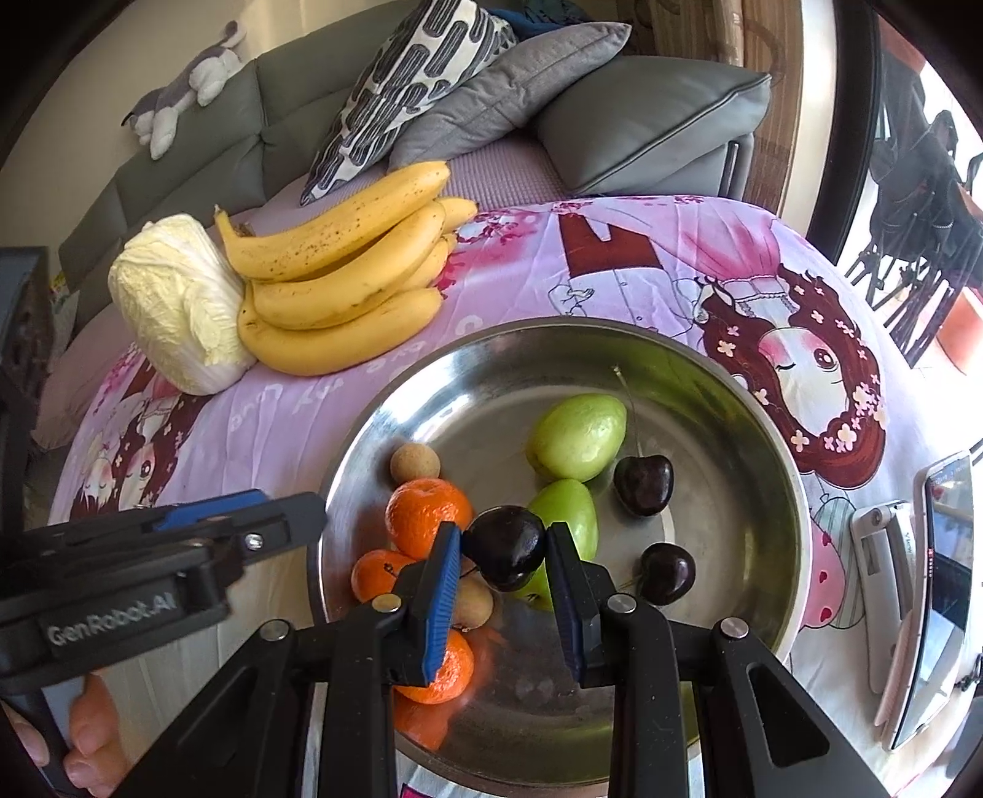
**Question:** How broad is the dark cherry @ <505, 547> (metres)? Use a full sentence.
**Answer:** A gripper closing on the dark cherry @ <505, 547> needs an opening of about 0.026 metres.

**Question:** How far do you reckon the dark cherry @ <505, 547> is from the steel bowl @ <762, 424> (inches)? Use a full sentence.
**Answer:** As the crow flies, the dark cherry @ <505, 547> to the steel bowl @ <762, 424> is 5.4 inches.

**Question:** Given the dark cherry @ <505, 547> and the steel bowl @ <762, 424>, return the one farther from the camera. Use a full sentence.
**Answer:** Depth comparison of the dark cherry @ <505, 547> and the steel bowl @ <762, 424>: the farther is the steel bowl.

